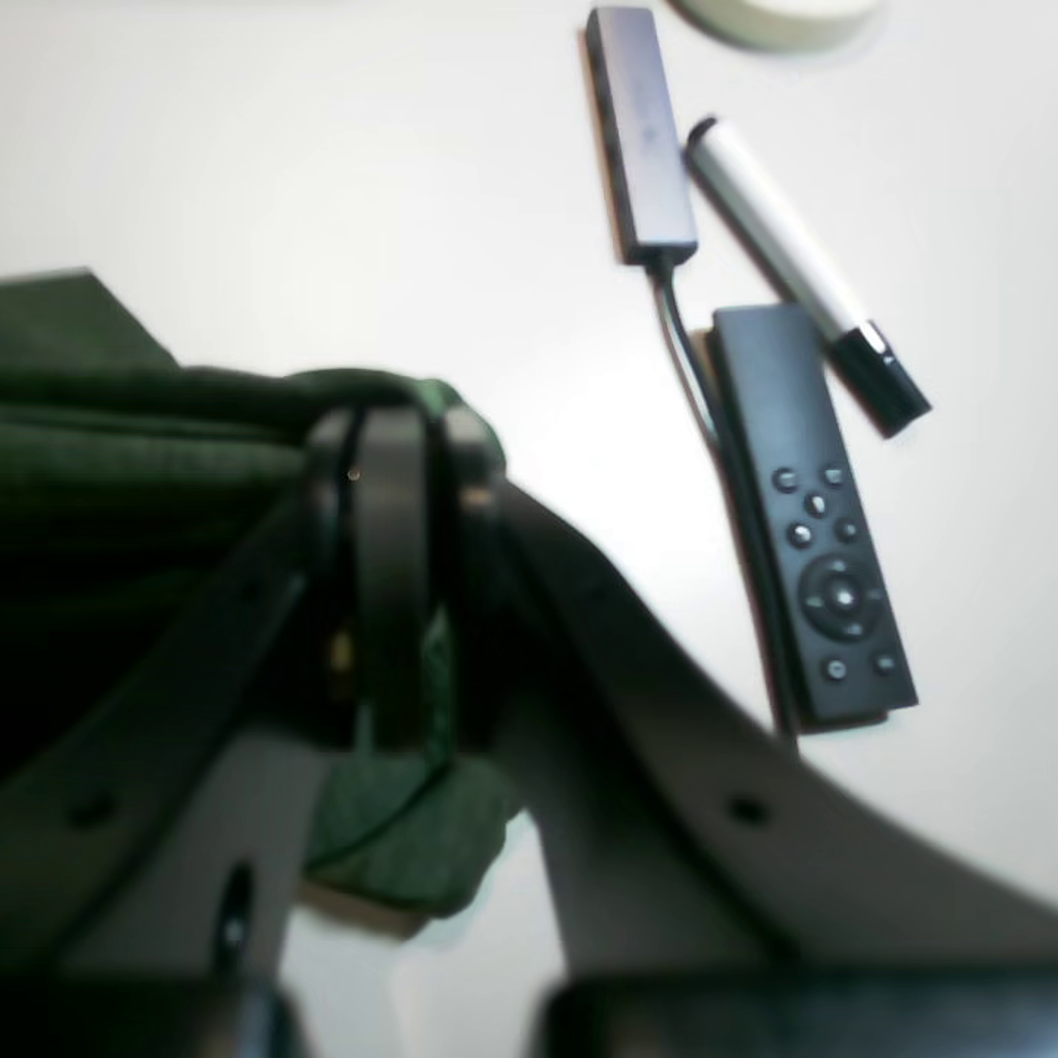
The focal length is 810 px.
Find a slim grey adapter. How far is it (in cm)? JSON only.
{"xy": [639, 131], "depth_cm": 32.2}
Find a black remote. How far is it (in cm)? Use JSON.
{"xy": [811, 513], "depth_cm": 28.4}
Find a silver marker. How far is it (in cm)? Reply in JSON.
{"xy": [798, 272], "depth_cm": 31.2}
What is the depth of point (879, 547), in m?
0.296
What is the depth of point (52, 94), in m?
0.303
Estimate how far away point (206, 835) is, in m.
0.063
